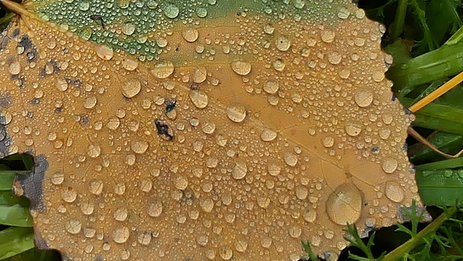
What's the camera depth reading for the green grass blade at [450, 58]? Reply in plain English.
Maybe 103 millimeters.

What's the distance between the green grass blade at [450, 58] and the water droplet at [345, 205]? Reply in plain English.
They're about 27 millimeters apart.

